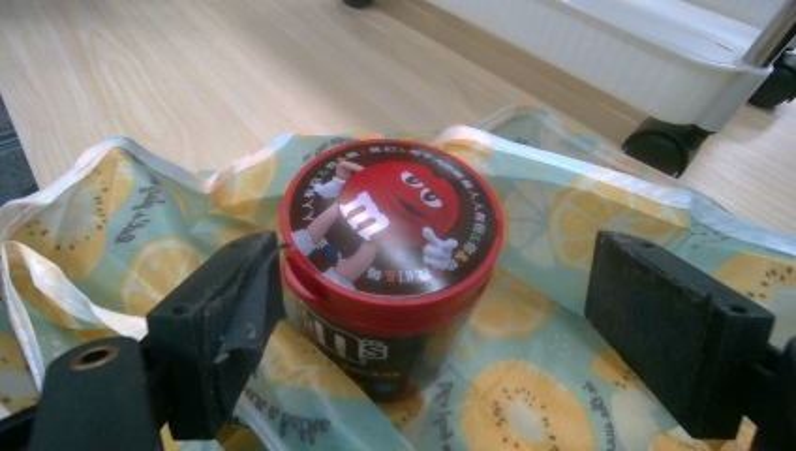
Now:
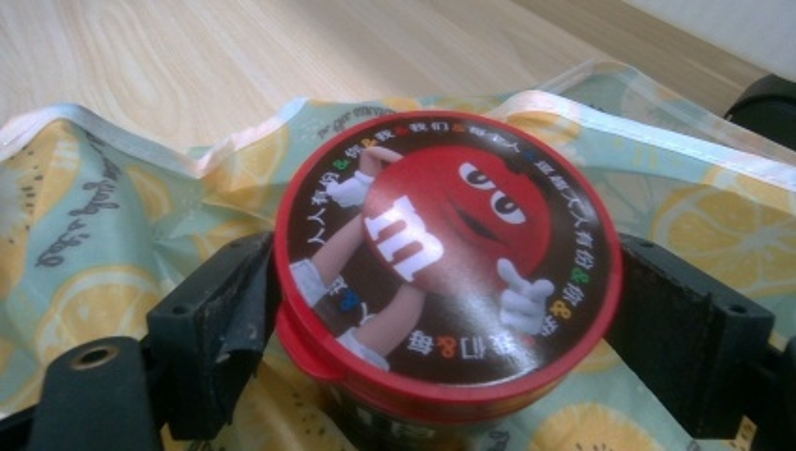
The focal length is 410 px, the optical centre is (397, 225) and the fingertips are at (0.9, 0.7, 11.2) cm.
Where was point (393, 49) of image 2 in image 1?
[361, 94]
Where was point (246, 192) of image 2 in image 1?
[245, 204]
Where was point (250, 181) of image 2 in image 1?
[248, 196]
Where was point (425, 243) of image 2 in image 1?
[377, 218]
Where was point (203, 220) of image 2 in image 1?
[212, 224]
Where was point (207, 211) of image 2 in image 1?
[214, 219]
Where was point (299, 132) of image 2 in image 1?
[287, 158]
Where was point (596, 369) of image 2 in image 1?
[519, 334]
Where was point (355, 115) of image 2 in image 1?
[331, 144]
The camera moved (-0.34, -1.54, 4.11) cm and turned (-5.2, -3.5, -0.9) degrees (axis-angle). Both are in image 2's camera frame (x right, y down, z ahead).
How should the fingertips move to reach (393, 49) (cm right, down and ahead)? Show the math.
In image 1: (361, 94)
Lens distortion: small
Corrected for the turn = (361, 94) rotated by (5.2, 3.5, 0.9) degrees = (388, 52)
Parallax in x = 388 - 393 = -5 px, too small to triangulate
Depth ≈ 23.8 cm
Right of the camera = (x - centre x) × depth / focal length = (393 - 397) × 23.8 / 410 = -0.2 cm
Down from the camera = (y - centre y) × depth / focal length = (49 - 225) × 23.8 / 410 = -10.2 cm
Offset = (right, down, depth) - fingertips = (-0.2, -10.2, 23.8) - (0.9, 0.7, 11.2) = (-1.1, -10.9, 12.6) cm
Would closing now pinch that exact spot? no
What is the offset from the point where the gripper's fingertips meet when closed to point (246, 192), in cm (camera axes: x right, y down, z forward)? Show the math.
In image 1: (245, 204)
Lens distortion: small
Corrected for the turn = (245, 204) rotated by (5.2, 3.5, 0.9) degrees = (272, 165)
Parallax in y = 165 - 192 = -27 px
Pixels from centre = 165 - 225 = -60 px
Depth = (focal length × move down - pixels from centre × move ahead) / parallax = (410 × (-1.54) - (-60) × 4.11) / (-27) = (-631.4 - (-246.6)) / (-27) = -384.8 / (-27) = 14.3 cm
Right of the camera = (x - centre x) × depth / focal length = (246 - 397) × 14.3 / 410 = -5.3 cm
Down from the camera = (y - centre y) × depth / focal length = (192 - 225) × 14.3 / 410 = -1.2 cm
Offset = (right, down, depth) - fingertips = (-5.3, -1.2, 14.3) - (0.9, 0.7, 11.2) = (-6.2, -1.9, 3.1) cm
Would closing now pinch that exact spot? no
